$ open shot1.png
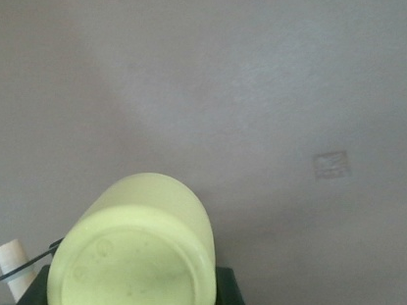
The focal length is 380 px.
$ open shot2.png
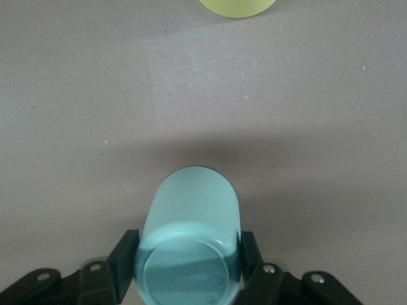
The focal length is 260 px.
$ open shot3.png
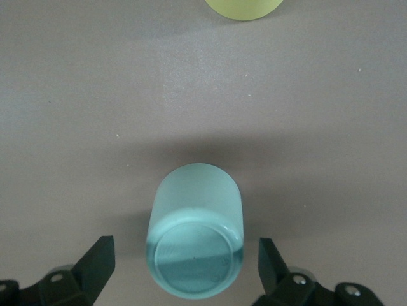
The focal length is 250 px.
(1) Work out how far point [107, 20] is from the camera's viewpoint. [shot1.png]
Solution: 35.5 cm.
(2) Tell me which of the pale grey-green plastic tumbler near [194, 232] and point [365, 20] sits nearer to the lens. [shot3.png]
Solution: The pale grey-green plastic tumbler near [194, 232].
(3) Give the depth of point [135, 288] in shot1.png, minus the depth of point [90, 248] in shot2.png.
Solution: -9.3 cm.
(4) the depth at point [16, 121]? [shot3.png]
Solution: 20.8 cm.
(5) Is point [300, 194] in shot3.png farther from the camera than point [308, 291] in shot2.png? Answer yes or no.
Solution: Yes.
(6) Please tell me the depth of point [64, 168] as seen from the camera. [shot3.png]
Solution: 21.4 cm.
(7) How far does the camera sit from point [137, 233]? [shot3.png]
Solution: 22.2 cm.
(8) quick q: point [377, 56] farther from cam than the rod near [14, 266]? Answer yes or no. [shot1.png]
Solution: Yes.
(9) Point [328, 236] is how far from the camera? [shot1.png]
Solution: 34.3 cm.
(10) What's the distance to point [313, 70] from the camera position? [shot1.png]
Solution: 34.4 cm.
